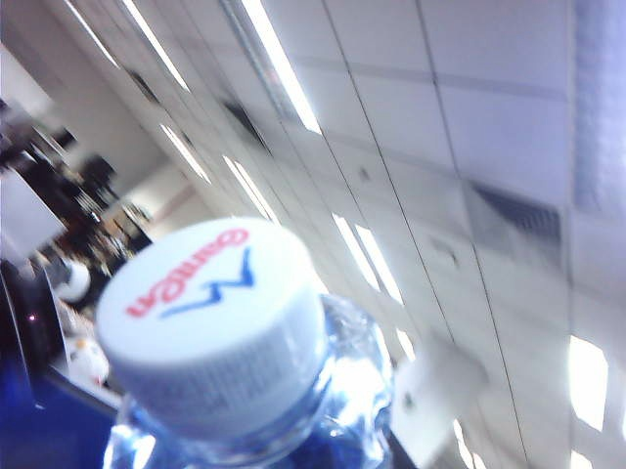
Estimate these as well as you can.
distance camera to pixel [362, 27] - 2.189 m
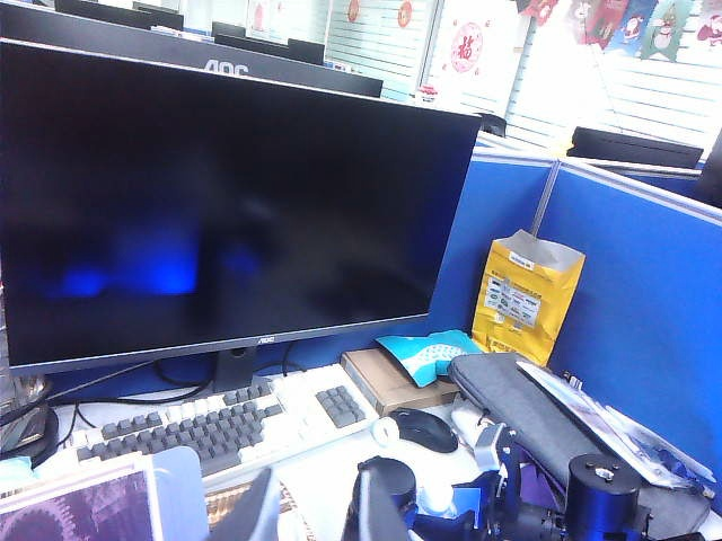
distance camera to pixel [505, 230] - 1.100 m
